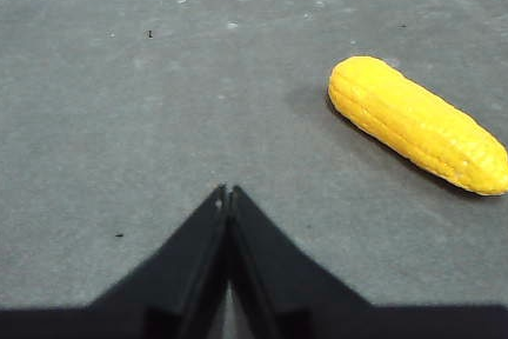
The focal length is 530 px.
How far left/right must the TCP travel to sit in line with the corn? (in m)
My estimate is 0.111 m right.

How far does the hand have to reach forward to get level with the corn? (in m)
Approx. 0.169 m.

